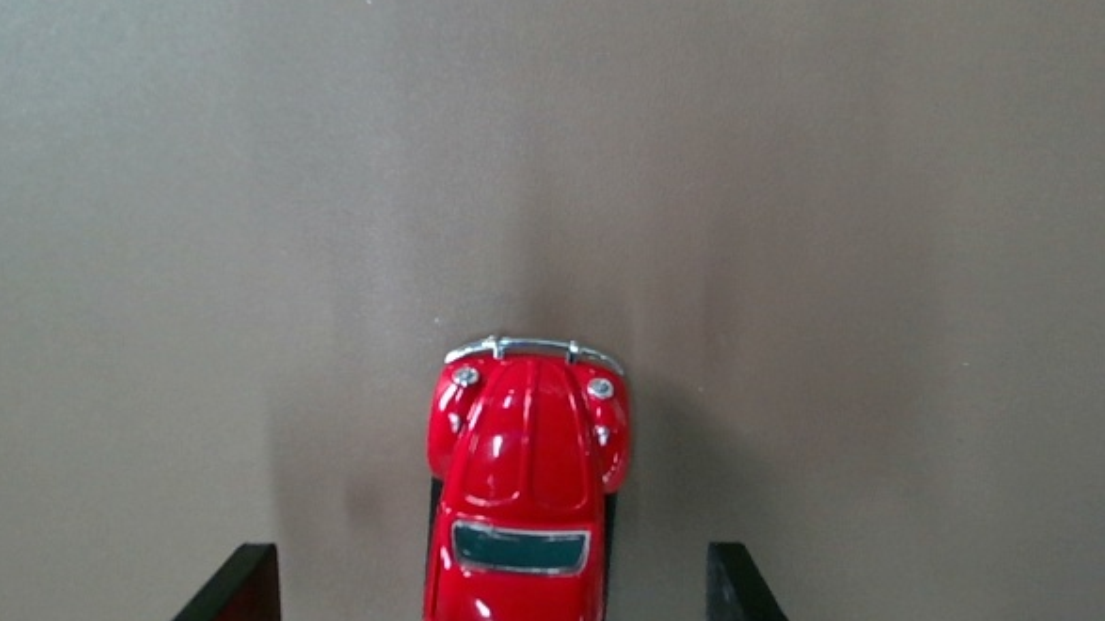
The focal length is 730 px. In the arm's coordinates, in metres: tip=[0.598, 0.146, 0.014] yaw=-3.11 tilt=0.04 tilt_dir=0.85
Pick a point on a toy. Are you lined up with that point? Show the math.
Toy: at (516, 576)
Going straight down, the gripper lands at: (494, 558)
Error right in the picture: about 0.006 m
Error up in the picture: about 0.009 m, after correcting for the viewing angle (in raw pixels, the point is below the landing spot)
Picture right, in the arm's axes = (cos(yaw), sin(yaw)) = (cos(-3.11), sin(-3.11)) = (-1.000, -0.032)
Picture up, in the arm's axes = (-sin(yaw), cos(yaw)) = (0.032, -1.000)
Move = error right * picture right + error up * picture up = 0.006 * (-1.000, -0.032) + 0.009 * (0.032, -1.000) = (-0.006, -0.009) m
New position = tip + move = (0.598, 0.146) + (-0.006, -0.009) = (0.592, 0.137) m
Length of the move = sqrt((-0.006)^2 + (-0.009)^2) = 0.011 m
Lined up (within 0.02 m)? 0.011 < 0.02, so yes
